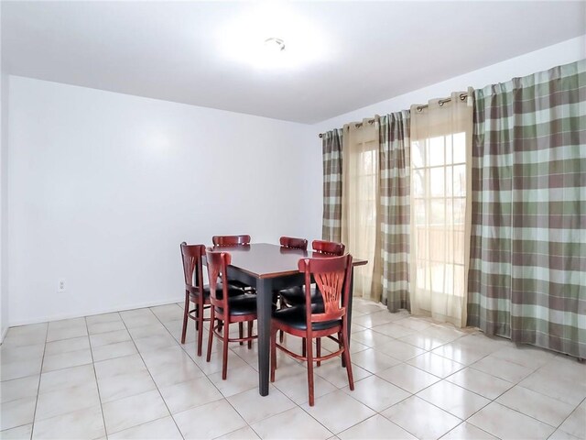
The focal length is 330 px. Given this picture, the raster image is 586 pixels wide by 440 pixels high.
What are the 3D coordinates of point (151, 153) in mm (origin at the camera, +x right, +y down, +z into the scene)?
(-1683, -790, 3875)

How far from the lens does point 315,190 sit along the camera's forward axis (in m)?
5.11

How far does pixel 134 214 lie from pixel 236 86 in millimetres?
1873

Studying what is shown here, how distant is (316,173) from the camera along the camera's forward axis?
507cm

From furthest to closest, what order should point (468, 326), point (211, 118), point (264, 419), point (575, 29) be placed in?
1. point (211, 118)
2. point (468, 326)
3. point (575, 29)
4. point (264, 419)

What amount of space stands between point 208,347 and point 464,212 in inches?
101

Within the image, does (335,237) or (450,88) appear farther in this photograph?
(335,237)

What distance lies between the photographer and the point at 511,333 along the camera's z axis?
2756 millimetres

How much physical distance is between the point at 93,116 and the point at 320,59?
2.53 meters

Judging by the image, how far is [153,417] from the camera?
1812 mm

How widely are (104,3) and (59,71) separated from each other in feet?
4.77

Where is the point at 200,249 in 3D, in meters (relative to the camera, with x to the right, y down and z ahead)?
(-0.74, 0.24, 2.62)

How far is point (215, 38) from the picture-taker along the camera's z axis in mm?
2469

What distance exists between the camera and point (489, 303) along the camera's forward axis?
290 cm

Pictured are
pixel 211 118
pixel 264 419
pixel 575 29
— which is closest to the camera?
pixel 264 419

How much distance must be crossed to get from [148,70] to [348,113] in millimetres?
2591

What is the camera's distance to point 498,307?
114 inches

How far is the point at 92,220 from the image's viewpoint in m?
3.57

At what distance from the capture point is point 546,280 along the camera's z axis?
8.52ft

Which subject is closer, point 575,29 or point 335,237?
point 575,29

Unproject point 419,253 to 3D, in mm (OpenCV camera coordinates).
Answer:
(1372, 362, 3525)

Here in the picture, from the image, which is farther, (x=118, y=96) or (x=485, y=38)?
(x=118, y=96)

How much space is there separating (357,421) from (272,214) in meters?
3.34
